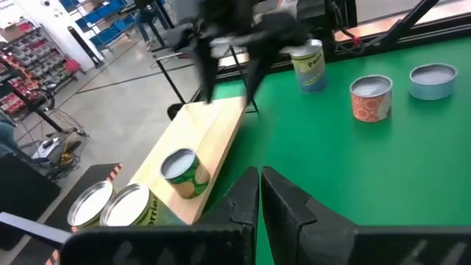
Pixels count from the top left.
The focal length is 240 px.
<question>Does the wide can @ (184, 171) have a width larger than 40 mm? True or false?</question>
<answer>true</answer>
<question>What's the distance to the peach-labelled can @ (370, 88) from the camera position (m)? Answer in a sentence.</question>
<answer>The peach-labelled can @ (370, 88) lies at roughly 0.407 m from the camera.</answer>
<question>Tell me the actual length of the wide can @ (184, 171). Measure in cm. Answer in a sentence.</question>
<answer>The maximum extent of the wide can @ (184, 171) is roughly 8.0 cm.</answer>
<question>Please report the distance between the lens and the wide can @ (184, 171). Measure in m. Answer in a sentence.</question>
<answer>The z-distance from the camera to the wide can @ (184, 171) is 0.351 m.</answer>
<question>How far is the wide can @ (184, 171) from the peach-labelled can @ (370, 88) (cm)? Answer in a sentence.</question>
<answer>The distance separating the wide can @ (184, 171) and the peach-labelled can @ (370, 88) is roughly 33.9 cm.</answer>
